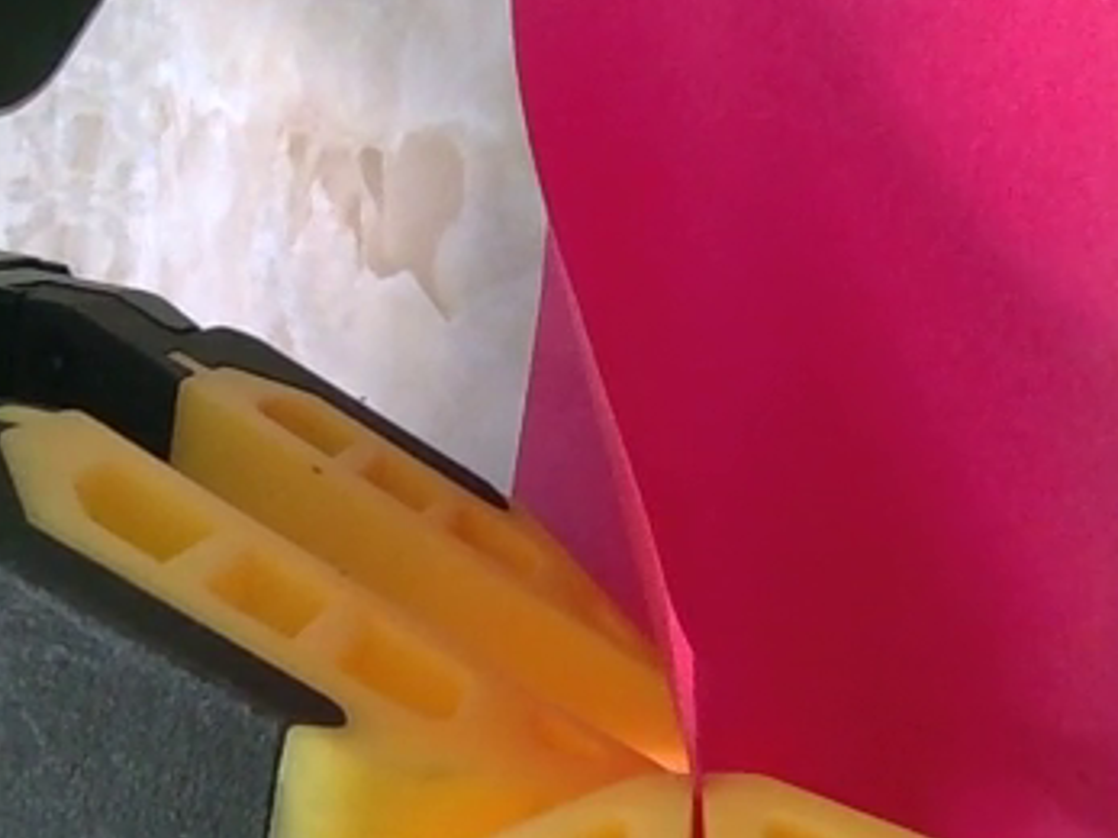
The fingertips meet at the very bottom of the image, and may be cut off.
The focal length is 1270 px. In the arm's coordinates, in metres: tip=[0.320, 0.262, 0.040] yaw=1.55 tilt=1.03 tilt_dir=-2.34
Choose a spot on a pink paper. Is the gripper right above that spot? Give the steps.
Pink paper: pixel (858, 117)
Where the gripper would land: (945, 794)
Error right in the image: about -0.005 m
Error up in the image: about 0.062 m
Image right, in the arm's axes = (cos(yaw), sin(yaw)) = (cos(1.55), sin(1.55)) = (0.021, 1.000)
Image up, in the arm's axes = (-sin(yaw), cos(yaw)) = (-1.000, 0.021)
Move = error right * image right + error up * image up = -0.005 * (0.021, 1.000) + 0.062 * (-1.000, 0.021) = (-0.062, -0.004) m
Goal = tip + move = (0.320, 0.262) + (-0.062, -0.004) = (0.258, 0.258) m
Distance to move = sqrt((-0.062)^2 + (-0.004)^2) = 0.062 m
Lined up (within 0.02 m)? 0.062 >= 0.02, so no
